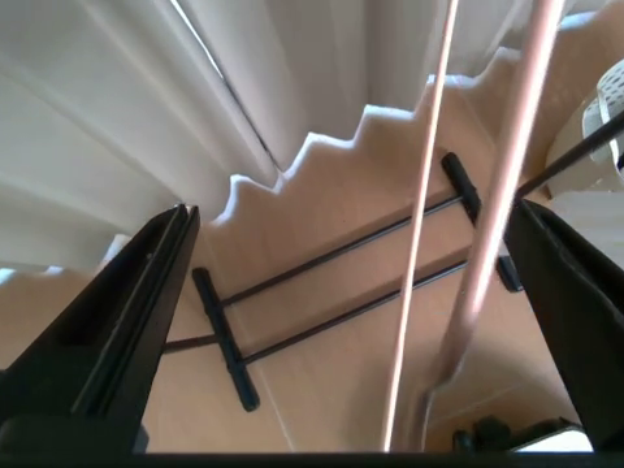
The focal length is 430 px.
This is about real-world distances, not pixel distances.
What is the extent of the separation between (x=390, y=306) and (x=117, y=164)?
736 millimetres

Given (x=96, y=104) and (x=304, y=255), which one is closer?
(x=96, y=104)

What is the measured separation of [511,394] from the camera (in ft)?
3.45

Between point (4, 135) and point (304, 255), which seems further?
point (304, 255)

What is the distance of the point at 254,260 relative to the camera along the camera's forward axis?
47.09 inches

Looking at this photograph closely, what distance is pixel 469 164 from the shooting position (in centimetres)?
117.9

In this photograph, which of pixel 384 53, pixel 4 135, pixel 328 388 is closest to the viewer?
pixel 4 135

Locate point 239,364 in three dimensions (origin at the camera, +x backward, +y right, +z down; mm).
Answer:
(-1122, -190, 344)

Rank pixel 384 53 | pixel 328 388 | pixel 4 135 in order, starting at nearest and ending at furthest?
pixel 4 135 → pixel 384 53 → pixel 328 388

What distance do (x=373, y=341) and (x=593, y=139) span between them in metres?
0.72

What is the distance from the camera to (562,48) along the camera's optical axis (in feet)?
3.98

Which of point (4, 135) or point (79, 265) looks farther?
point (79, 265)

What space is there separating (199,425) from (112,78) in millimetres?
875

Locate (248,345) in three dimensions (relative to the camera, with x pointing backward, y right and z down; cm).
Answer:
(-115.3, -17.0, 30.1)

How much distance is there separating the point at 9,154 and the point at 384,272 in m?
0.86

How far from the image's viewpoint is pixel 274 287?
1174 millimetres

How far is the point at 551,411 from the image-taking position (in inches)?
40.59

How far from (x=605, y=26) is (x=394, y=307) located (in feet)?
3.37

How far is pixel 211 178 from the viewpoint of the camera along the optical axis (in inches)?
42.50

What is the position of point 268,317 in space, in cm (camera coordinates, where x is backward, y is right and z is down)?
(-116.1, -11.8, 22.8)

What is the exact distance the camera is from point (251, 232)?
121.3 cm

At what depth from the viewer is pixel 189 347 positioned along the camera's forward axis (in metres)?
0.89

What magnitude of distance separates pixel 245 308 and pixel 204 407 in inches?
10.90
